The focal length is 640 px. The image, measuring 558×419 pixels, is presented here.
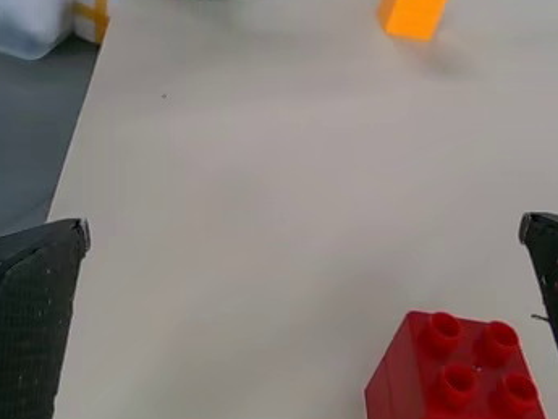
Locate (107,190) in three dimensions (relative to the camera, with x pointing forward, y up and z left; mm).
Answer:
(232, 7, 62)

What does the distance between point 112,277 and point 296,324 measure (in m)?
0.060

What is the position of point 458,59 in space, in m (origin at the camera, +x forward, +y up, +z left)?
(0.388, 0.093, -0.110)

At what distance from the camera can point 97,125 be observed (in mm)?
259

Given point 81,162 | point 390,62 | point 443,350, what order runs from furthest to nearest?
point 390,62 → point 81,162 → point 443,350

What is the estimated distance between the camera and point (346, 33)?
38.1 cm

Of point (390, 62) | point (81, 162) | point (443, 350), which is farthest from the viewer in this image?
point (390, 62)

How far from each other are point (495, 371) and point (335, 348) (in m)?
0.056

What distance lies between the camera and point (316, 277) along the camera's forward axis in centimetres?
22.1

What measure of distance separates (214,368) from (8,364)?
118mm

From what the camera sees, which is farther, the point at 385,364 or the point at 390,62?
the point at 390,62

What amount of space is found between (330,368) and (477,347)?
49mm

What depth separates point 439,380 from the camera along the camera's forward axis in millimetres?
147

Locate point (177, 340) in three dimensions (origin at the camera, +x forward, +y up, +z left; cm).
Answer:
(19.1, -3.9, 3.0)

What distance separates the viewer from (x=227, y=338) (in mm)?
195

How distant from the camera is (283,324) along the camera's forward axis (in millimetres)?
204

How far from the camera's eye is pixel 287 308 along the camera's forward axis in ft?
0.685

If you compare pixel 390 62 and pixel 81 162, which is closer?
pixel 81 162

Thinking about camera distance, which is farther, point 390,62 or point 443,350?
point 390,62

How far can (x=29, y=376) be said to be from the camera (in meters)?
0.078

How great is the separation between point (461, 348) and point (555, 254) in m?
0.070

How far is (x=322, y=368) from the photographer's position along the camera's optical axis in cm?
19.4
